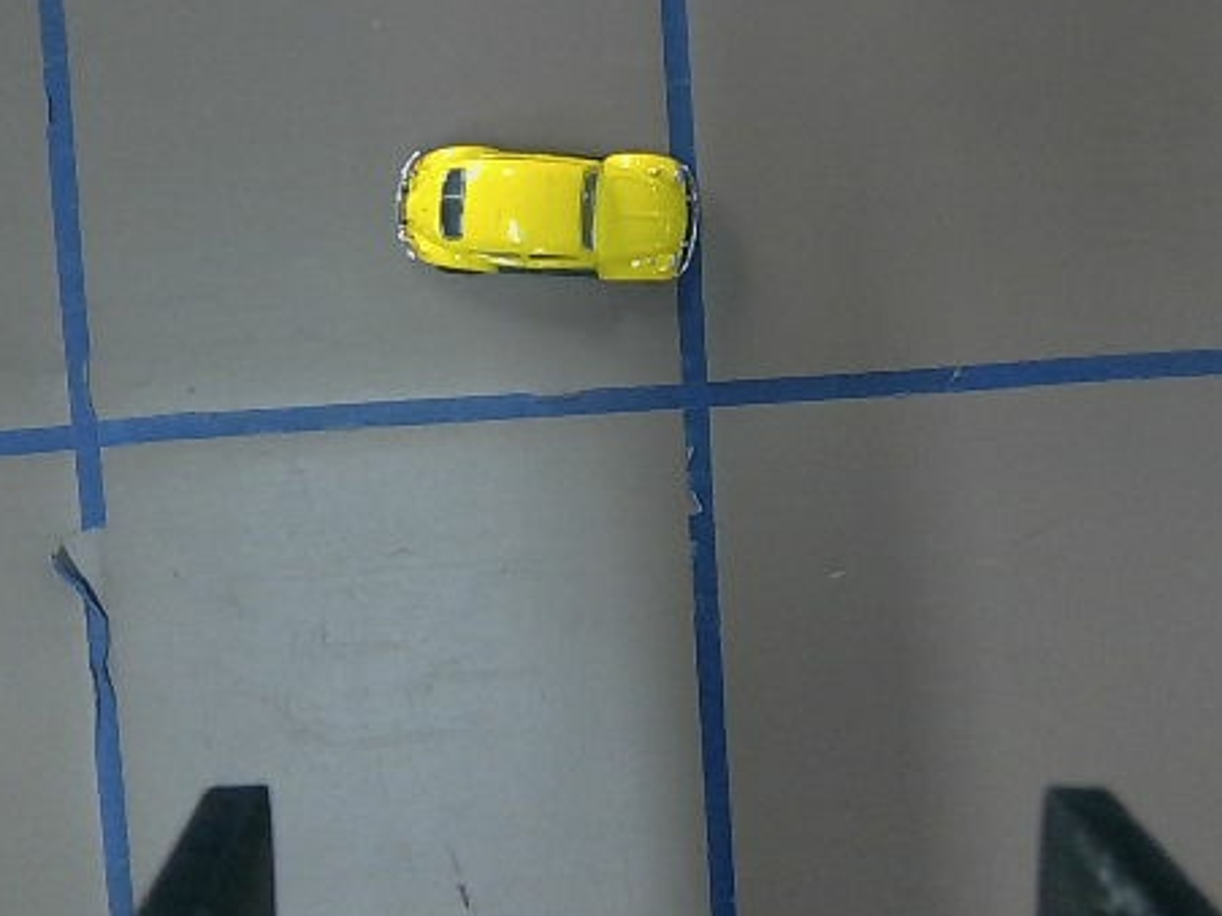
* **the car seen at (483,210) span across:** 0.042 meters
